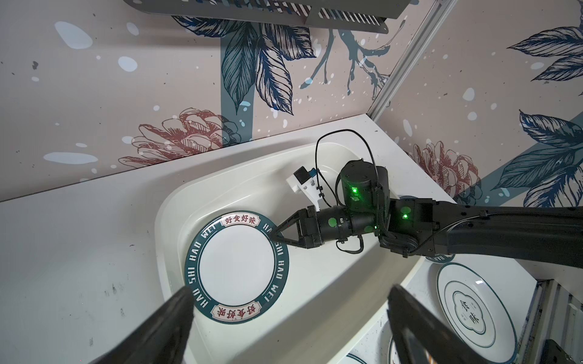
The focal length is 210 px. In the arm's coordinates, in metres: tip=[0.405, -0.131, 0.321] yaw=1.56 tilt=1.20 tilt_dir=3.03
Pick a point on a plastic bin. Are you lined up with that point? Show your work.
Plastic bin: pixel (315, 314)
Going straight down, the gripper lands at: (240, 348)
Offset right in the image ≈ 0.126 m
Offset up in the image ≈ 0.045 m
Image right, in the arm's axes = (cos(yaw), sin(yaw)) = (cos(1.56), sin(1.56)) = (0.011, 1.000)
Image up, in the arm's axes = (-sin(yaw), cos(yaw)) = (-1.000, 0.011)
Move = offset right × image right + offset up × image up = 0.126 × (0.011, 1.000) + 0.045 × (-1.000, 0.011) = (-0.044, 0.126) m
New position = tip + move = (0.405, -0.131) + (-0.044, 0.126) = (0.361, -0.005) m
Length of the move = √((-0.044)² + 0.126²) = 0.133 m
Lined up (within 0.02 m)? 0.133 ≥ 0.02, so no
